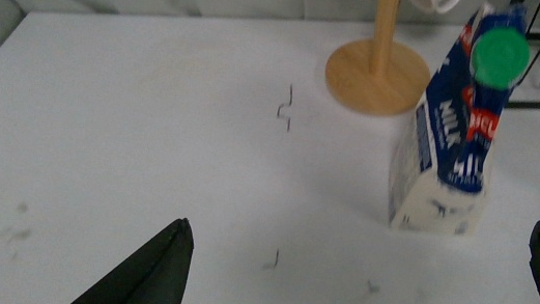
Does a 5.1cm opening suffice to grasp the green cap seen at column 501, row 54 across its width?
Yes
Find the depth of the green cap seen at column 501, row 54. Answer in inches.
9.1in
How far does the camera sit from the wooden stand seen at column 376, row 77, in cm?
48.7cm
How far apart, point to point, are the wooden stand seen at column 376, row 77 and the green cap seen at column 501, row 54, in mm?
259mm
